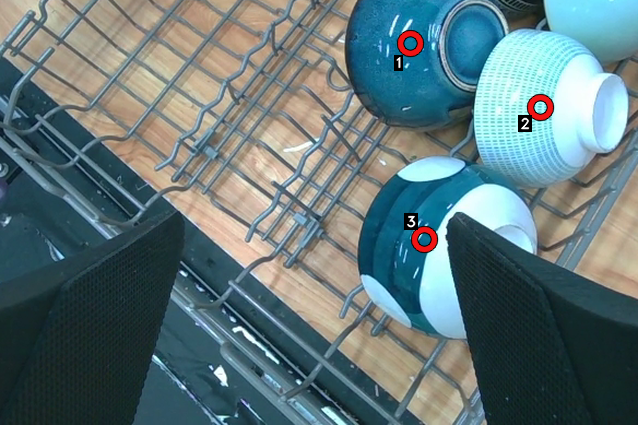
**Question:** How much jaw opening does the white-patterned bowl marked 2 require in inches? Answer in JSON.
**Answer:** {"answer_in": 4}

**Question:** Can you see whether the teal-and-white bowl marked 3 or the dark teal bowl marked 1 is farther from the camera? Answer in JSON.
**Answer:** {"answer": "dark teal bowl"}

